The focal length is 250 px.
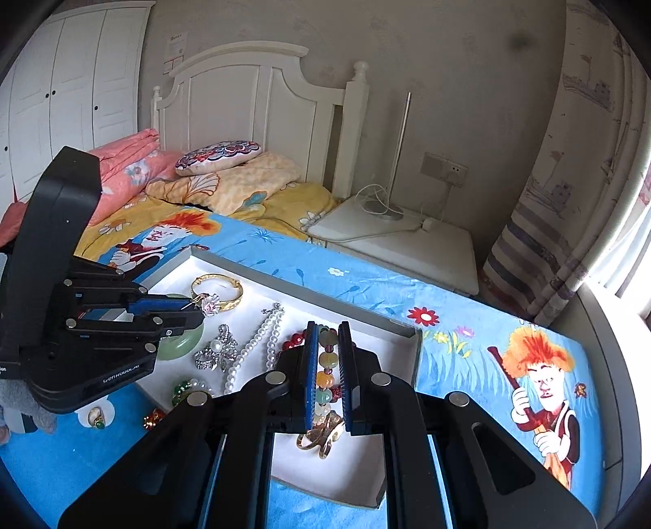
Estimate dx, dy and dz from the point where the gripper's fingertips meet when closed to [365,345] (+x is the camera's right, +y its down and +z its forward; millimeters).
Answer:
(38, 40, 113)

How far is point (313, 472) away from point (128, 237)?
0.802 m

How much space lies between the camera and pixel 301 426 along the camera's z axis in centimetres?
6.5

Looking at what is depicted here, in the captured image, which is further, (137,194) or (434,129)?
(137,194)

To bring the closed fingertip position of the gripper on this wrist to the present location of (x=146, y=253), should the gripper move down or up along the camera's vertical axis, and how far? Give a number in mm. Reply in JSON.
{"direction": "up", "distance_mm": 62}

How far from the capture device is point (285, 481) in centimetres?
13.0

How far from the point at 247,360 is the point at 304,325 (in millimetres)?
70

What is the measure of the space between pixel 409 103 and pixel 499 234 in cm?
62.0

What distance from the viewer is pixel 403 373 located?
8.21 inches

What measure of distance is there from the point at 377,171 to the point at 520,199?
22.60 inches

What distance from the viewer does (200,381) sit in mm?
180

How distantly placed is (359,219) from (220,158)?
562 millimetres

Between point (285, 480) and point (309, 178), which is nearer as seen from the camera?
point (285, 480)

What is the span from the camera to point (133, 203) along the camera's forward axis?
0.819 m

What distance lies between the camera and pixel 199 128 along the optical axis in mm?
1154

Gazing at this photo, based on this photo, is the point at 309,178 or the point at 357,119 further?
the point at 309,178

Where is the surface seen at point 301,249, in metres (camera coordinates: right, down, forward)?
(-0.038, -0.029, 0.368)

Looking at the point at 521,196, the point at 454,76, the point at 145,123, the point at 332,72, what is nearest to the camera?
the point at 521,196

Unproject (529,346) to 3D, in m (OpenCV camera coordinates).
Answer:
(0.281, 0.108, 0.253)

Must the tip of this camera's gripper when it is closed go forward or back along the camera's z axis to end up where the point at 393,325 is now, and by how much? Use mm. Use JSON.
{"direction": "forward", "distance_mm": 105}

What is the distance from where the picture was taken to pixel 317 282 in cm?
31.6

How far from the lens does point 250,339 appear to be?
23.0cm

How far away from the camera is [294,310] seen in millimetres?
266

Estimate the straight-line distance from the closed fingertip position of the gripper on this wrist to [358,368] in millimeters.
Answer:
44

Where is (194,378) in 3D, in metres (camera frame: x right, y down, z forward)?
(-0.116, 0.095, 0.182)

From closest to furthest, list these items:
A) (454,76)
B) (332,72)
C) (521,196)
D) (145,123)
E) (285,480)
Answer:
(285,480), (521,196), (454,76), (332,72), (145,123)

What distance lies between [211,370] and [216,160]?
0.844m
